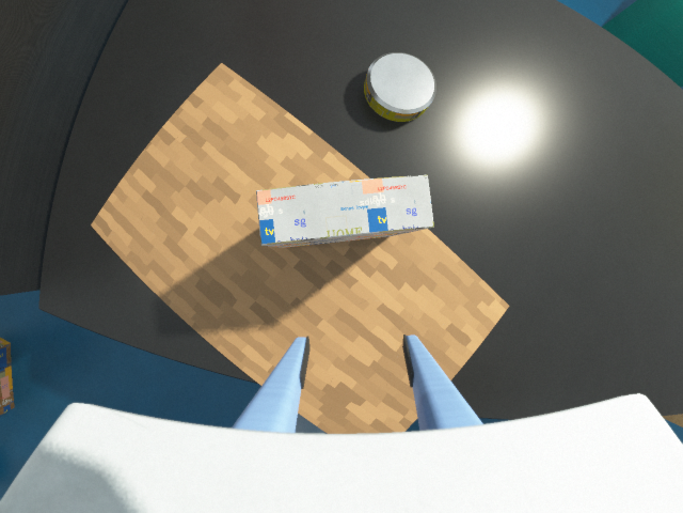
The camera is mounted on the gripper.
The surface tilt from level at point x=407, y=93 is 0°.
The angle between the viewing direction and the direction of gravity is 4°.
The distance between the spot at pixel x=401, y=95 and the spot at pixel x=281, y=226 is 23.7 cm.
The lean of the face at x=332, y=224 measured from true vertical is 90°.
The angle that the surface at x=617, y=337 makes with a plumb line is 90°.
